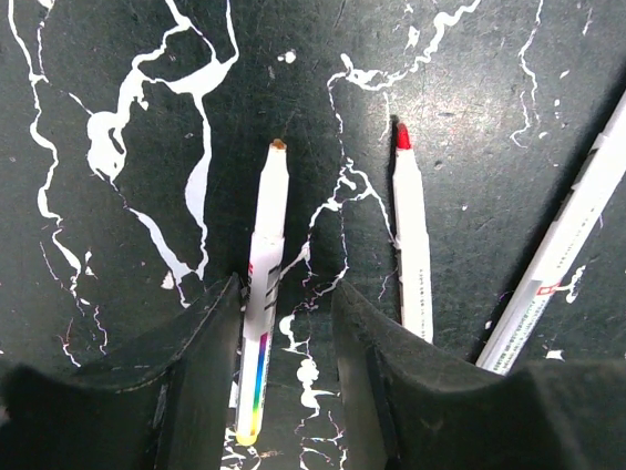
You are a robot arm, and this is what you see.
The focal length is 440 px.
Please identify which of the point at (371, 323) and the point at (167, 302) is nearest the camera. the point at (371, 323)
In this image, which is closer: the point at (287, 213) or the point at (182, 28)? the point at (182, 28)
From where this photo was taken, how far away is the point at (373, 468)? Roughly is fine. 78 mm
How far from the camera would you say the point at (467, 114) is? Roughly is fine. 122 mm
